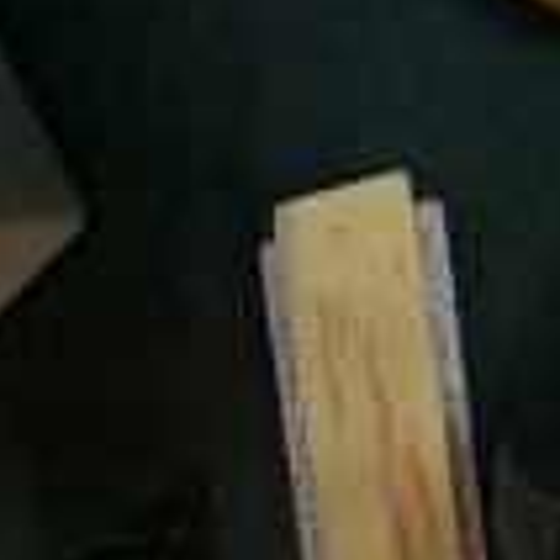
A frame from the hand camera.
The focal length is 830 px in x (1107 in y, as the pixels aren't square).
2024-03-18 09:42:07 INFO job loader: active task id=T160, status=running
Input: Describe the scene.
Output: A flat, tan, strip-like object with reddish-orange streaks lies on top of a speckled grey-white piece that shows along both sides. The surface around them is very dark. Part of a greyish-brown object with a rounded corner enters from the left, and dark shapes sit along the bottom edge.
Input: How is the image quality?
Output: The image is dim, blurry and low in resolution.
Input: Which of the surface at (x=414, y=488) and the surface at (x=140, y=420) is the camera farther from? Format: JSON
Output: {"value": "surface at (x=140, y=420)"}
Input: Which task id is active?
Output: T160
Input: From the viewpoint of this shot, is the surface at (x=272, y=520) under 9 cm away? Format: JSON
Output: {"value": false}
Input: Need to know the nearer one: the flat tan toy slice located at (x=377, y=441) or the surface at (x=261, y=39). Format: JSON
Output: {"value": "flat tan toy slice located at (x=377, y=441)"}
Input: What is the distance between the camera and the surface at (x=377, y=298) in centimeters? No need to be exact. Format: JSON
Output: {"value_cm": 15}
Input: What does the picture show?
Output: It shows a tan strip with reddish streaks resting on a speckled grey-white piece against a dark background.
